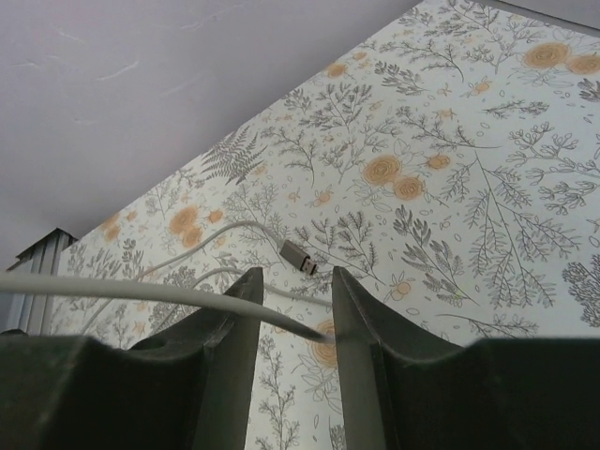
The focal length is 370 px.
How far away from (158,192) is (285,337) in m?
0.342

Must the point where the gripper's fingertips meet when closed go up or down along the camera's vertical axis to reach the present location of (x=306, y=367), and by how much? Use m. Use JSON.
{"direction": "down", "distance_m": 0.093}

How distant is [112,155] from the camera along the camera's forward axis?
1.839 ft

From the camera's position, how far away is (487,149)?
1.110 feet

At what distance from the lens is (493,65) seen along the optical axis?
39.6 cm

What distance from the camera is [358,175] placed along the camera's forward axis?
392 mm

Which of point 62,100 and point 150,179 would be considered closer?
point 62,100

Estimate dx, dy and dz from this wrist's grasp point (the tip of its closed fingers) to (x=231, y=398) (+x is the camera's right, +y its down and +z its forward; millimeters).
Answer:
(-14, 19, -67)

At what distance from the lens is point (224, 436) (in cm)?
8.0

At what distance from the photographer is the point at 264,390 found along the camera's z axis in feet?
0.988

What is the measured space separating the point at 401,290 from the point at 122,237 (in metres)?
0.413

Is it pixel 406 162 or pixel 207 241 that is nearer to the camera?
pixel 406 162

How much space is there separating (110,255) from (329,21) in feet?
1.532

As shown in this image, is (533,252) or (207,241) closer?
(533,252)

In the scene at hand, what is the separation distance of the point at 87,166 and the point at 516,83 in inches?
22.80

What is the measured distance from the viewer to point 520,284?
26.1cm

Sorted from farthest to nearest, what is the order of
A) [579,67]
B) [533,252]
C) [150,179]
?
[150,179], [579,67], [533,252]

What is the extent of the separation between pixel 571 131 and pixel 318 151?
0.249 metres

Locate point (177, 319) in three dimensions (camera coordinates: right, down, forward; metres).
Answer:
(-0.130, 0.096, 0.390)

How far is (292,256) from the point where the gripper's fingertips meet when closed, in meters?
0.209

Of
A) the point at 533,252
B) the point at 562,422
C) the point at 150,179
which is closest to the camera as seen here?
the point at 562,422

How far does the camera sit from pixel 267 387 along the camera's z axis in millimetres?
302

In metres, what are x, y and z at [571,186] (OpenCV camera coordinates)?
(0.212, -0.034, 0.285)

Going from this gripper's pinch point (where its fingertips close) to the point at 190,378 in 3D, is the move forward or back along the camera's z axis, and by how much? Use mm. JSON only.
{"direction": "back", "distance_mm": 94}

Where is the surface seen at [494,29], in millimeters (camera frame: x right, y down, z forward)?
(229, -235, 429)

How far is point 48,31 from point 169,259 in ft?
1.024

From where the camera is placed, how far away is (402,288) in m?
0.299
